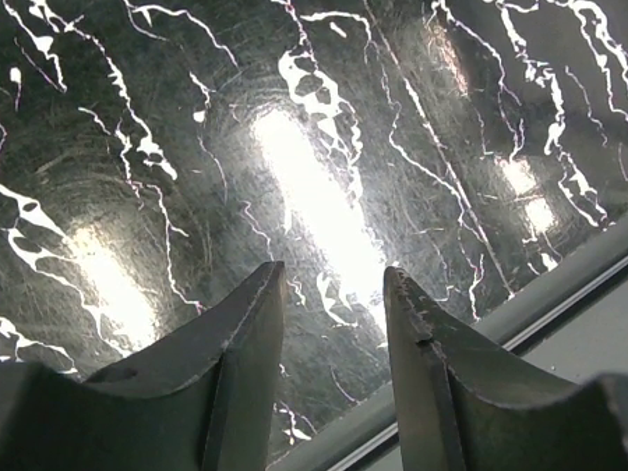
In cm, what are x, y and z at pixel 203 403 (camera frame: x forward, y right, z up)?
(7.0, -1.4, -2.1)

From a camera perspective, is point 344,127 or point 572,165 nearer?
point 344,127

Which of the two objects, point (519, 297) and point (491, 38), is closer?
point (491, 38)

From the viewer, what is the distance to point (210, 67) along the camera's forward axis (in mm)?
289

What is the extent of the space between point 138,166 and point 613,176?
30.0cm

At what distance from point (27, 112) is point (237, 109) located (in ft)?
0.343

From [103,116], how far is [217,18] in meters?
0.078

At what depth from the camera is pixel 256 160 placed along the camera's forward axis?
0.302m

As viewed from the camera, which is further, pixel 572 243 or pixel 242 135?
pixel 572 243

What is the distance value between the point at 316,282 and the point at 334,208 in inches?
1.76

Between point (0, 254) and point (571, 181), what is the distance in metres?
0.337

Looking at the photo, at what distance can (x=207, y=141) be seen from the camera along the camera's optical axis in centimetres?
29.5

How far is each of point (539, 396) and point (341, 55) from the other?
0.285 meters

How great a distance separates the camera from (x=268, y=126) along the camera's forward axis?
0.301 m

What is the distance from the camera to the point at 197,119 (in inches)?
11.51

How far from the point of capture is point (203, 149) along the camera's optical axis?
11.63 inches

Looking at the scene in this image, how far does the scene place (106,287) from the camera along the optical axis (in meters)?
0.297

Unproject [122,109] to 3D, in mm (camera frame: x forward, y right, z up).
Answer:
(284, -99, 66)

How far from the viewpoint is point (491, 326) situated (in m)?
0.352

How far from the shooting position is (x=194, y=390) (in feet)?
0.216

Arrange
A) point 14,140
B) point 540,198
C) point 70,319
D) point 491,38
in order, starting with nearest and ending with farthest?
1. point 14,140
2. point 70,319
3. point 491,38
4. point 540,198

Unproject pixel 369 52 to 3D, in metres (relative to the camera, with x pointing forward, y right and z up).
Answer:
(0.305, 0.032, 0.105)

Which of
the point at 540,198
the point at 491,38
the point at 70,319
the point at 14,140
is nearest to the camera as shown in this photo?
the point at 14,140
